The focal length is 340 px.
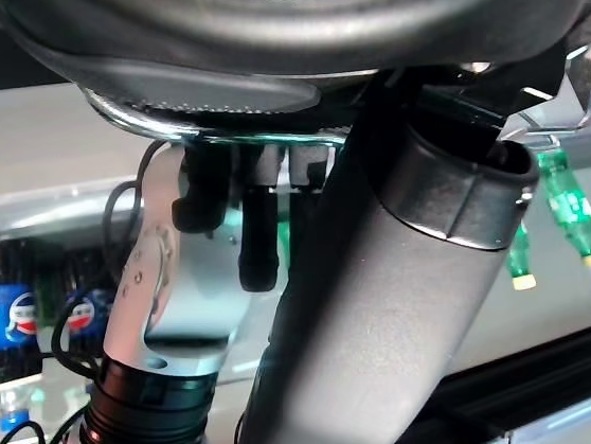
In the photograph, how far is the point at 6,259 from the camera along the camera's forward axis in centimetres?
42.5

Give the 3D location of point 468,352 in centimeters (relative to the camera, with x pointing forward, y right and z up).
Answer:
(72.9, 36.7, -27.7)

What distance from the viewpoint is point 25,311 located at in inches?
16.66

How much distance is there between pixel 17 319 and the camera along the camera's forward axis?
0.418 m

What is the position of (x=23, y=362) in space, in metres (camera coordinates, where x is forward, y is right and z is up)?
(0.412, -0.332, -0.172)

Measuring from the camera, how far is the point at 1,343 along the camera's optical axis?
40.8 centimetres

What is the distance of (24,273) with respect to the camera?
429 mm

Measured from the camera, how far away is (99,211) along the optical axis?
1.438ft

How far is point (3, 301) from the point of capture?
417 mm

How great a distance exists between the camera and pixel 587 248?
0.606m

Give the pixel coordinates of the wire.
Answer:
(250,136)
